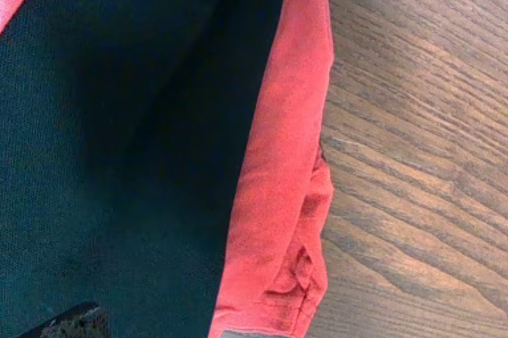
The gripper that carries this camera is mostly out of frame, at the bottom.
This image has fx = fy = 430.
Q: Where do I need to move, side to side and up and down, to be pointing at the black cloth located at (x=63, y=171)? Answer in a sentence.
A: Shift 0.093 meters to the left and 0.001 meters up.
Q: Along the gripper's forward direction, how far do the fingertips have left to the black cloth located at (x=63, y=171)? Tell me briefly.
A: About 0.074 meters along the axis.
